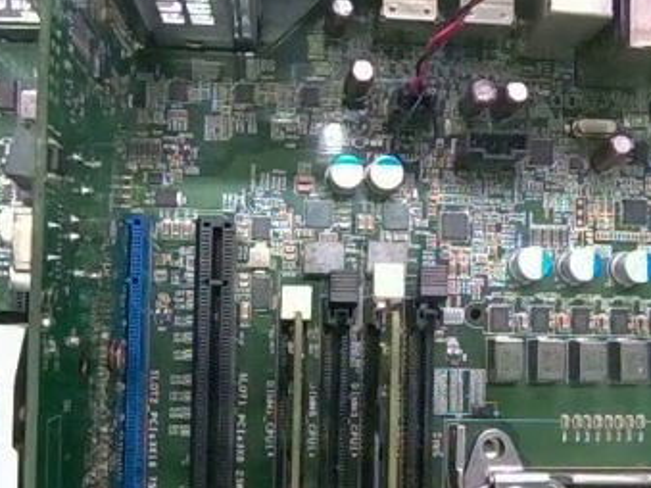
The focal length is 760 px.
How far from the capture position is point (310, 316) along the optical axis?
0.180m

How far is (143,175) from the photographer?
0.603 ft

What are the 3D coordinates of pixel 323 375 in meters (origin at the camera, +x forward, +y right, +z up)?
(0.179, 0.000, -0.031)

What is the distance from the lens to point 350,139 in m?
0.188

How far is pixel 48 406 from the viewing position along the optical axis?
0.376 feet

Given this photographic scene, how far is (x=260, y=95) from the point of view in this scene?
0.188 metres

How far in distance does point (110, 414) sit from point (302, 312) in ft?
0.146

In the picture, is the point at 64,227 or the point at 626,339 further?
the point at 626,339

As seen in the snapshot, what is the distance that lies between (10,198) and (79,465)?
0.256ft

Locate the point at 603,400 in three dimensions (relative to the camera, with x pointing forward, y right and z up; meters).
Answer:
(0.185, 0.069, -0.039)

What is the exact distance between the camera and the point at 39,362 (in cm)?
11.1

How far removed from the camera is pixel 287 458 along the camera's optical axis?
174 mm

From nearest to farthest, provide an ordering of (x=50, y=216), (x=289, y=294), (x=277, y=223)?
(x=50, y=216) → (x=289, y=294) → (x=277, y=223)

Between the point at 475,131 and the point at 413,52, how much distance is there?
0.080 feet

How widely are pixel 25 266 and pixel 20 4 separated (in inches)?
3.39

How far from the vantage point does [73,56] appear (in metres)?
0.126

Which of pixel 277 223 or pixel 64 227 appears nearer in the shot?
pixel 64 227

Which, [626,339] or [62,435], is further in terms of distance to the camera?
[626,339]

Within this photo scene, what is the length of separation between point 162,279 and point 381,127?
6.4 centimetres

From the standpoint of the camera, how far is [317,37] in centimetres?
19.0

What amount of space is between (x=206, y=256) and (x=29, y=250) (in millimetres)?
66

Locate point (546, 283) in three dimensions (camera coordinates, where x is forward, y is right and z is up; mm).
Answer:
(187, 55, -10)

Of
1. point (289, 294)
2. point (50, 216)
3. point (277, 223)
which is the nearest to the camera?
point (50, 216)
